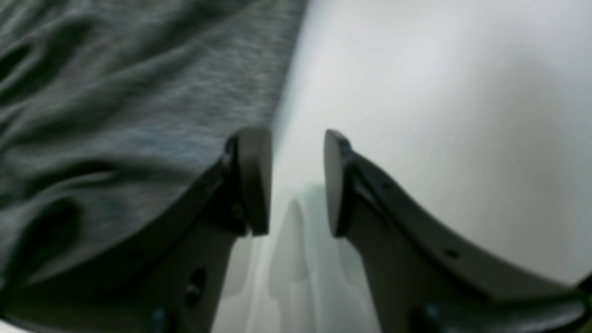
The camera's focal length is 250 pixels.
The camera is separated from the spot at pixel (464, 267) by 0.050 metres.
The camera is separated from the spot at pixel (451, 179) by 0.169 metres.
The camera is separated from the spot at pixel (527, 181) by 0.177 metres.
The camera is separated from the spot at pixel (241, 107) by 0.154 metres.
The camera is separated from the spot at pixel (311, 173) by 0.152 metres.
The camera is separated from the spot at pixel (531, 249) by 0.169 metres.
